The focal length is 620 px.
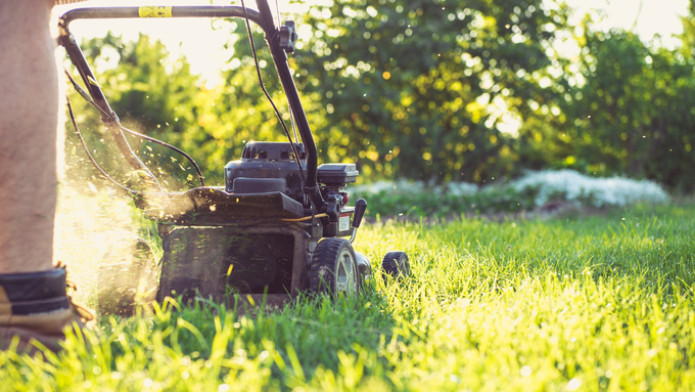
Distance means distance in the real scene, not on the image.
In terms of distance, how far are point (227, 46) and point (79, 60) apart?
5.58 meters

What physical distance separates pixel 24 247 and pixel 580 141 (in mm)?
11020

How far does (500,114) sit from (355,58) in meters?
2.26

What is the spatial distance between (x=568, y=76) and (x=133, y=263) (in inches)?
310

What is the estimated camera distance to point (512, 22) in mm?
8332

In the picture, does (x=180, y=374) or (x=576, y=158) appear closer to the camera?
(x=180, y=374)

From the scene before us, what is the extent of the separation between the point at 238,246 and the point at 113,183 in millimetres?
490

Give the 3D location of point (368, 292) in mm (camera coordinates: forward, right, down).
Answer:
(2213, 74, 342)

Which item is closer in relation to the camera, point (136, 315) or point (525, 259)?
point (136, 315)

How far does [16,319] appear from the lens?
4.28ft

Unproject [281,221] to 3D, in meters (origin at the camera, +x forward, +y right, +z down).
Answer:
(2.07, -0.22, 0.09)

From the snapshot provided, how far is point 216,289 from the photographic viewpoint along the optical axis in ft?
6.74

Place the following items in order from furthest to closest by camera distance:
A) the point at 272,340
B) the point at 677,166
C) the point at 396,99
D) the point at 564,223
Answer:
the point at 677,166 > the point at 396,99 > the point at 564,223 > the point at 272,340

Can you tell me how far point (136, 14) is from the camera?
200 cm

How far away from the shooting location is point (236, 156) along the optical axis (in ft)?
25.3

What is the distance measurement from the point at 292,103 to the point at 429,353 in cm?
98

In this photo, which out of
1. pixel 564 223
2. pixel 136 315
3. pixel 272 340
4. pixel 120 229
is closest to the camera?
pixel 272 340

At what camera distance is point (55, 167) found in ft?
4.45

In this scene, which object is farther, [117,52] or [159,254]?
[117,52]

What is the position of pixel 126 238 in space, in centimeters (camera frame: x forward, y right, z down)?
(237, -86, 17)

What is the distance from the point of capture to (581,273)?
7.19ft

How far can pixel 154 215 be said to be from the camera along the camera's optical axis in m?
2.15

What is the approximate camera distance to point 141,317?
69.1 inches
